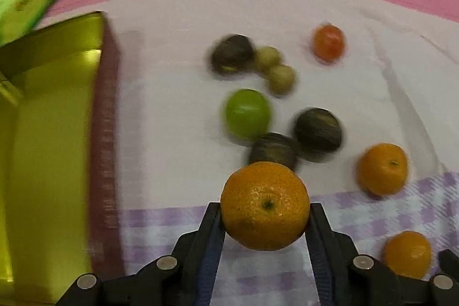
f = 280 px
Q1. Looking at the orange located at (263,200), how wide is it, in metres?
A1. approximately 0.038 meters

Q2. distance from camera to the tomato, in metres?
A2. approximately 0.232 meters

Q3. Say the depth of the orange located at (263,200). (Unit: metres)
A3. approximately 0.108 meters

